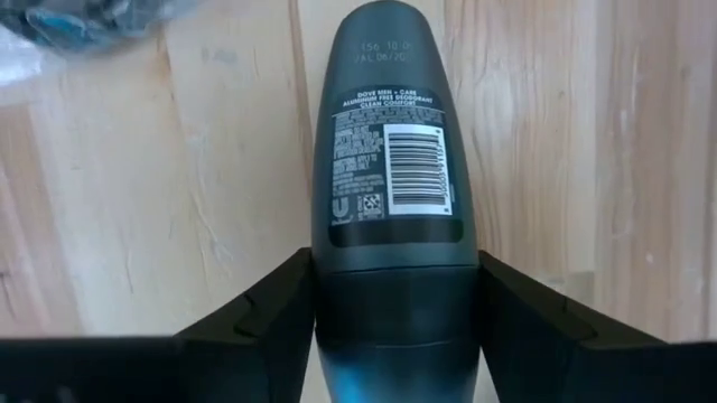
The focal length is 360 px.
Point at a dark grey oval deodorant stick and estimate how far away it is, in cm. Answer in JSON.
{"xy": [394, 230], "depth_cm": 8.2}
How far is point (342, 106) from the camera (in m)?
0.092
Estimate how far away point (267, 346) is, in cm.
6.1
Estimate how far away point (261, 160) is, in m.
0.117
